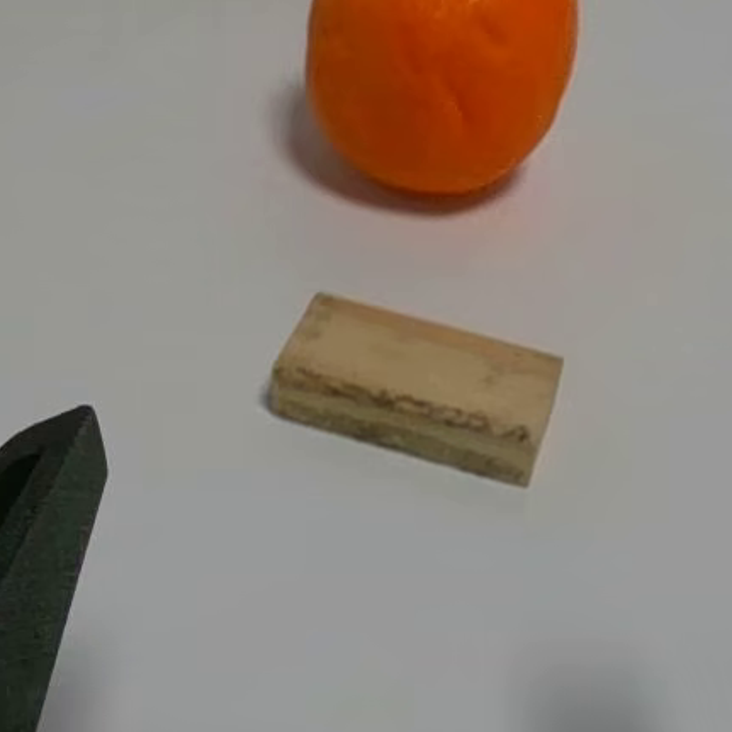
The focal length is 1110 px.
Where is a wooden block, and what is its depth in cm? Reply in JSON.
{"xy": [418, 386], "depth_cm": 24.9}
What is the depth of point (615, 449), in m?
0.26
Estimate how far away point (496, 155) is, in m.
0.30
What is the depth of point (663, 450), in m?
0.26
